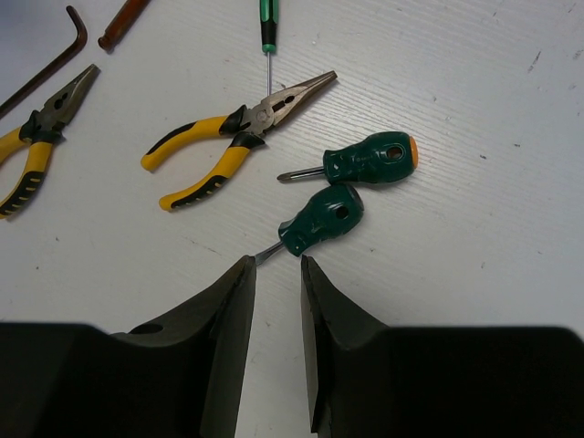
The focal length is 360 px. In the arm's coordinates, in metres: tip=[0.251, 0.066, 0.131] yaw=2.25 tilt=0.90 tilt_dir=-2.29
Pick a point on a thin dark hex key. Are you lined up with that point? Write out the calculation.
Thin dark hex key: at (76, 47)
Spot straight below the gripper: (313, 248)
Error right in the image ~ -0.208 m
Error up in the image ~ 0.167 m
Image right, in the arm's axes = (cos(yaw), sin(yaw)) = (cos(2.25), sin(2.25)) = (-0.628, 0.778)
Image up, in the arm's axes = (-sin(yaw), cos(yaw)) = (-0.778, -0.628)
Move = error right * image right + error up * image up = -0.208 * (-0.628, 0.778) + 0.167 * (-0.778, -0.628) = (0.001, -0.267) m
Target = tip + move = (0.251, 0.066) + (0.001, -0.267) = (0.252, -0.201) m
Length of the move = sqrt(0.001**2 + (-0.267)**2) = 0.267 m
Lined up (within 0.02 m)? 0.267 >= 0.02, so no
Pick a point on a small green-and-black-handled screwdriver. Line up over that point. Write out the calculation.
Small green-and-black-handled screwdriver: at (386, 157)
Spot straight below the gripper: (313, 248)
Error right in the image ~ 0.048 m
Error up in the image ~ 0.059 m
Image right, in the arm's axes = (cos(yaw), sin(yaw)) = (cos(2.25), sin(2.25)) = (-0.628, 0.778)
Image up, in the arm's axes = (-sin(yaw), cos(yaw)) = (-0.778, -0.628)
Move = error right * image right + error up * image up = 0.048 * (-0.628, 0.778) + 0.059 * (-0.778, -0.628) = (-0.076, 0.000) m
Target = tip + move = (0.251, 0.066) + (-0.076, 0.000) = (0.175, 0.066) m
Length of the move = sqrt((-0.076)**2 + 0.000**2) = 0.076 m
Lined up to begin with (within 0.02 m)? 0.076 >= 0.02, so no
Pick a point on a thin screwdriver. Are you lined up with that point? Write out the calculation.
Thin screwdriver: at (268, 47)
Spot straight below the gripper: (313, 248)
Error right in the image ~ -0.036 m
Error up in the image ~ 0.147 m
Image right, in the arm's axes = (cos(yaw), sin(yaw)) = (cos(2.25), sin(2.25)) = (-0.628, 0.778)
Image up, in the arm's axes = (-sin(yaw), cos(yaw)) = (-0.778, -0.628)
Move = error right * image right + error up * image up = -0.036 * (-0.628, 0.778) + 0.147 * (-0.778, -0.628) = (-0.092, -0.120) m
Target = tip + move = (0.251, 0.066) + (-0.092, -0.120) = (0.159, -0.054) m
Length of the move = sqrt((-0.092)**2 + (-0.120)**2) = 0.151 m
Lined up (within 0.02 m)? 0.151 >= 0.02, so no
